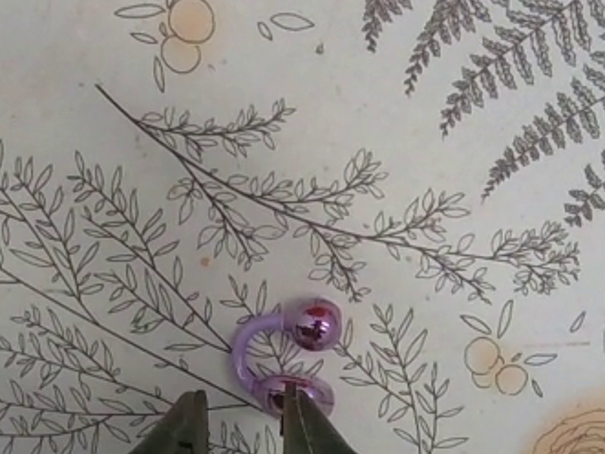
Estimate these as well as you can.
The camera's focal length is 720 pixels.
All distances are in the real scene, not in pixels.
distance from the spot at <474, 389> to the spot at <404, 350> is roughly 2.1 cm
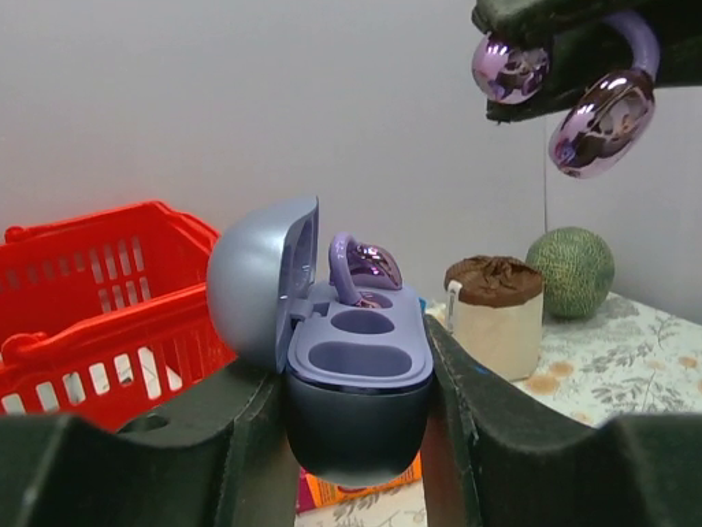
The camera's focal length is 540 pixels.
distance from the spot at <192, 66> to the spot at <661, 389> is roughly 63.0 cm
